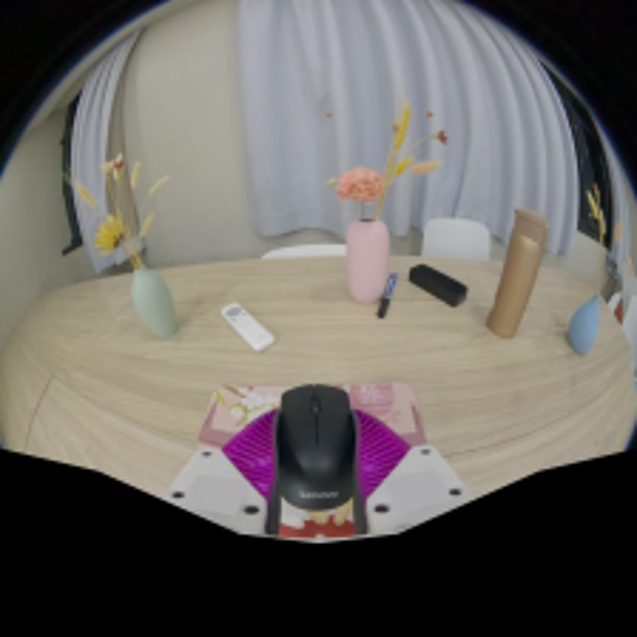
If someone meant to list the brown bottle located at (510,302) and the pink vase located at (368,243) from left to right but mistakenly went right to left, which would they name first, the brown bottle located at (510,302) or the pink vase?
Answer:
The brown bottle
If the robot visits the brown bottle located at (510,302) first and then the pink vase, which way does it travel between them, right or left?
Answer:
Left
